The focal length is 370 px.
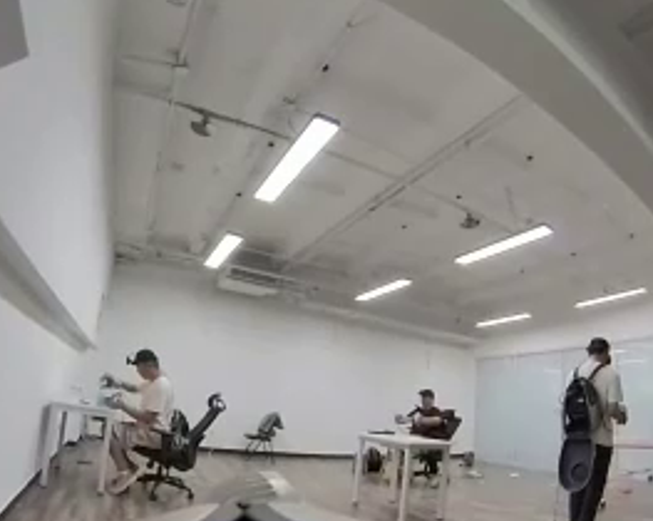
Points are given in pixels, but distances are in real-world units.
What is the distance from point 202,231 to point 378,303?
2917 millimetres

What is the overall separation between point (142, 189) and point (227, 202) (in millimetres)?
979

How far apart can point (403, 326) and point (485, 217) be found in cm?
233.7

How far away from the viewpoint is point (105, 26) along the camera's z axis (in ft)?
5.539

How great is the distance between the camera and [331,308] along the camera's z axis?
18.779 feet

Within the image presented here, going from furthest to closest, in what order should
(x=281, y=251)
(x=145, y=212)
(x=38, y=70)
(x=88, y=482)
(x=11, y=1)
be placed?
(x=281, y=251)
(x=145, y=212)
(x=88, y=482)
(x=38, y=70)
(x=11, y=1)

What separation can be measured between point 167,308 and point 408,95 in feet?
13.178

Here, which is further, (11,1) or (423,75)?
(423,75)

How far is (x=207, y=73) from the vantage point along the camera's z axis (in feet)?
8.239

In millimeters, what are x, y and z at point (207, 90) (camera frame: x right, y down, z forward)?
(-851, -1319, 2675)

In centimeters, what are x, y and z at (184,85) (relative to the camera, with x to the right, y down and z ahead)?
(-100.0, -134.6, 259.1)

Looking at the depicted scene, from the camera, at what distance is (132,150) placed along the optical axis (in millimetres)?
3158

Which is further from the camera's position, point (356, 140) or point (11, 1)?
point (356, 140)

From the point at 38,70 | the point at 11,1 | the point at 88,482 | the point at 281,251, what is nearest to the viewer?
the point at 11,1

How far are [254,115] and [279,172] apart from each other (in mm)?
510

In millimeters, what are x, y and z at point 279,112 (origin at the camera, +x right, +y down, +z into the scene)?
(-347, -1194, 2961)

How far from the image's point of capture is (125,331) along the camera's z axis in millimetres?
4549

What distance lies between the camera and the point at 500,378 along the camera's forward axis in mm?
5749

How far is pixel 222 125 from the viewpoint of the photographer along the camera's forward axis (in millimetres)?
3084

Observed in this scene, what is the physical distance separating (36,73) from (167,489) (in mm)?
3408

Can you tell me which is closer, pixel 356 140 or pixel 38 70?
pixel 38 70

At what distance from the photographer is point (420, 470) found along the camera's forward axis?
444.1 centimetres

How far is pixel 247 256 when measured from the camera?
5.500 meters
